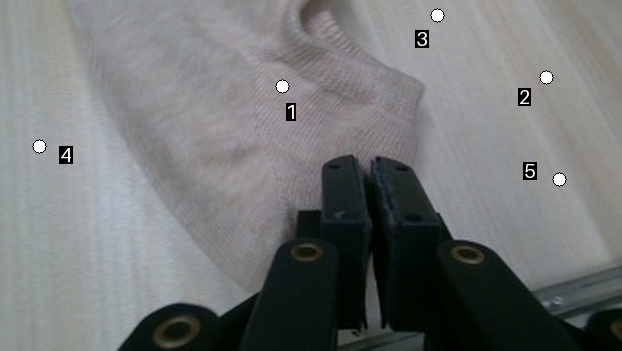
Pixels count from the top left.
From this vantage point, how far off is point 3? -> 13.6 centimeters.
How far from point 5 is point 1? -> That's roughly 8.9 centimeters.
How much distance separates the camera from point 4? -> It's roughly 12.2 centimeters from the lens.
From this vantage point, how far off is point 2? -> 12.8 centimeters.
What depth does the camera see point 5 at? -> 11.8 centimeters or so.
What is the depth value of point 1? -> Looks like 11.6 centimeters.
